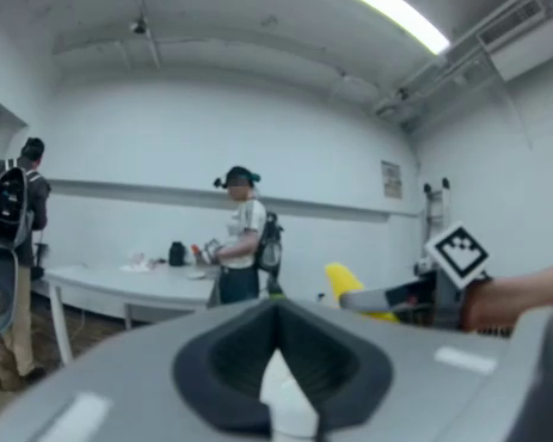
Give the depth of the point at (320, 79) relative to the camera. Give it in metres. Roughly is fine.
1.9
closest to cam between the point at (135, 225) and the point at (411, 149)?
point at (135, 225)
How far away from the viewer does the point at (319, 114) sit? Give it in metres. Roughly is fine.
2.1
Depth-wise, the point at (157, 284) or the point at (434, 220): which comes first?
point at (157, 284)
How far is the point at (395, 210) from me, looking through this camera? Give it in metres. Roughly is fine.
2.3
